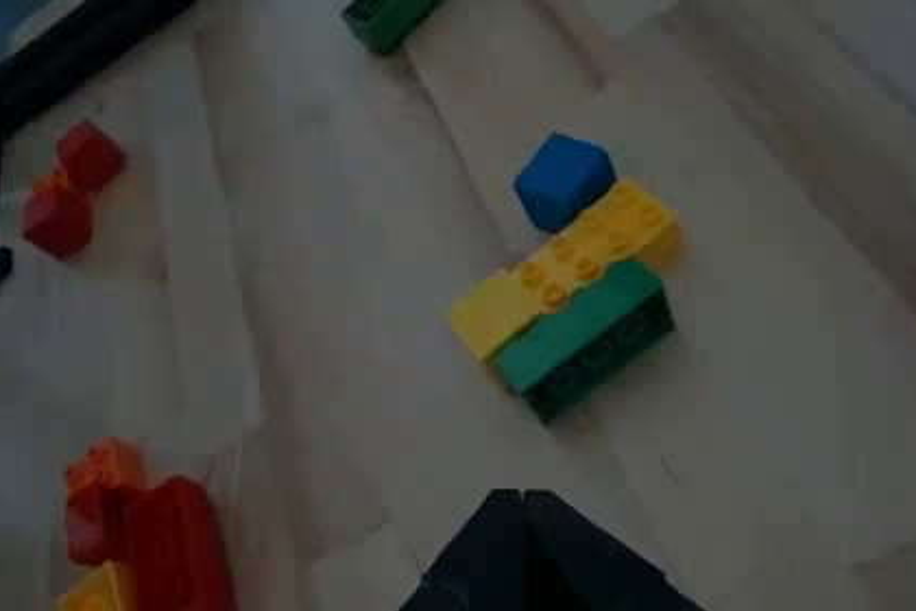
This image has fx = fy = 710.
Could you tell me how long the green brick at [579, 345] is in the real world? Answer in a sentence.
The length of the green brick at [579, 345] is about 6.3 centimetres.
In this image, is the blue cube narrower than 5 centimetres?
yes
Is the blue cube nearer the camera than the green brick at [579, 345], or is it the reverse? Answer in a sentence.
Between the blue cube and the green brick at [579, 345], the one more in the foreground is the green brick.
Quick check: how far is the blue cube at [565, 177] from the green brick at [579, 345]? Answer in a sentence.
Measured in 3D, the distance from the blue cube at [565, 177] to the green brick at [579, 345] is 8.1 centimetres.
